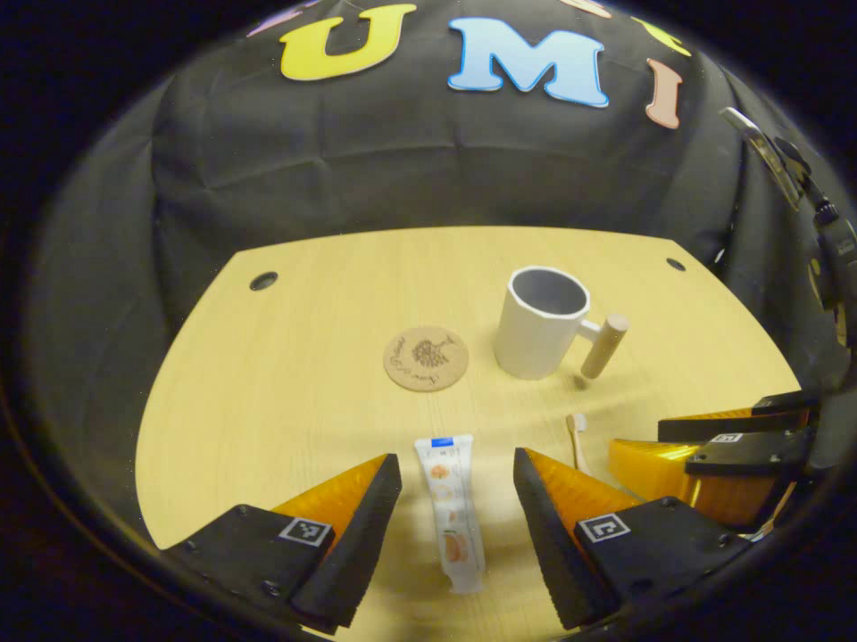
If a scanner read this picture from top to bottom, which of the toothpaste tube or the white cup would get scanned last?
Options: the toothpaste tube | the white cup
-> the toothpaste tube
Counting pixel rows from the top of the image, which of the toothpaste tube or the white cup has the lower row index?
Options: the toothpaste tube | the white cup
-> the white cup
